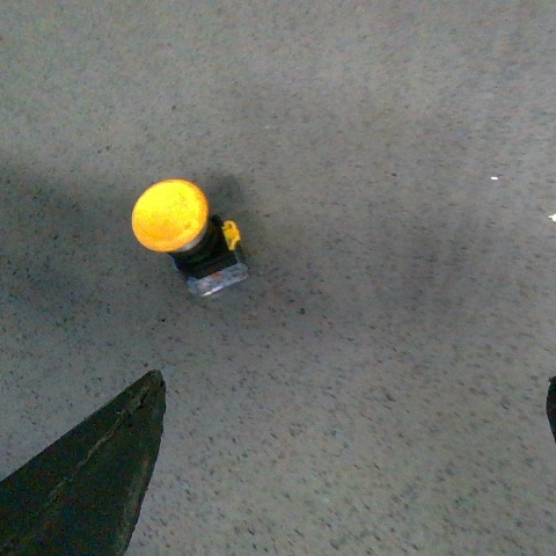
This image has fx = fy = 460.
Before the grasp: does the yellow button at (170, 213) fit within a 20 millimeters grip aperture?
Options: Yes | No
No
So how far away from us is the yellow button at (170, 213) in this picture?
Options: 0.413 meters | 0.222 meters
0.222 meters
